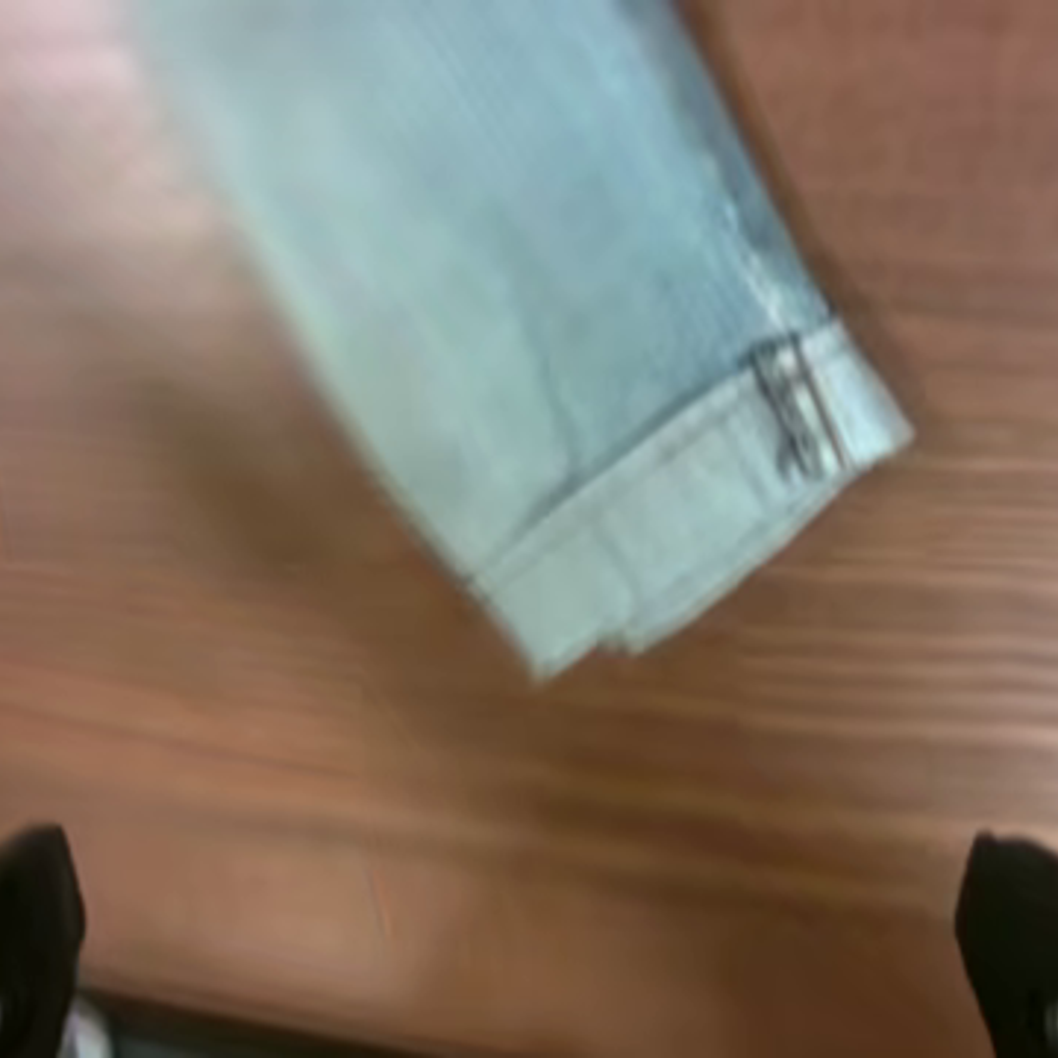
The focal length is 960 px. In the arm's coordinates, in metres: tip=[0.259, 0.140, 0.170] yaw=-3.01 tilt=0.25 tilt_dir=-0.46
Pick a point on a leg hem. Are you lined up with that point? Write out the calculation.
Leg hem: pixel (668, 545)
Going straight down, the gripper lands at: (683, 467)
Gap right in the image: about -0.003 m
Gap up in the image: about -0.023 m
Image right, in the arm's axes = (cos(yaw), sin(yaw)) = (cos(-3.01), sin(-3.01)) = (-0.991, -0.131)
Image up, in the arm's axes = (-sin(yaw), cos(yaw)) = (0.131, -0.991)
Move = gap right * image right + gap up * image up = -0.003 * (-0.991, -0.131) + (-0.023) * (0.131, -0.991) = (0.000, 0.023) m
Goal = tip + move = (0.259, 0.140) + (0.000, 0.023) = (0.259, 0.163) m
Length of the move = sqrt(0.000^2 + 0.023^2) = 0.023 m
Lined up (within 0.02 m)? 0.023 >= 0.02, so no
